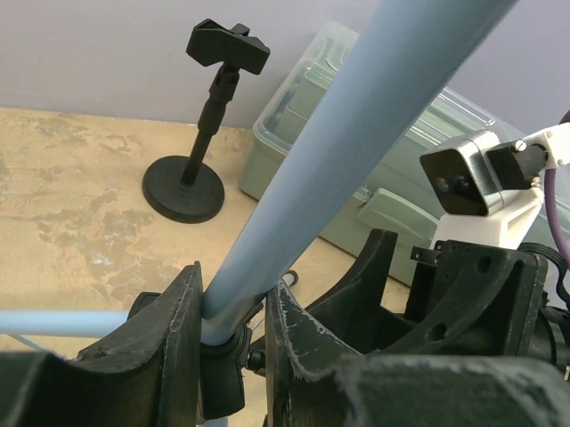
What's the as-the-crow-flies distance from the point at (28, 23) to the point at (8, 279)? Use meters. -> Around 0.292 meters, point to point.
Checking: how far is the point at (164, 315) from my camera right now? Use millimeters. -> 89 millimeters from the camera.
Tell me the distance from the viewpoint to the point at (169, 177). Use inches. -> The camera is 19.4 inches from the point at (169, 177).
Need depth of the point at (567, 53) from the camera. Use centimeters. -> It's about 59.9 centimeters away.
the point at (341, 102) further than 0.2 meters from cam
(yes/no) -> No
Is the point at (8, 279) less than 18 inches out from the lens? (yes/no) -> Yes
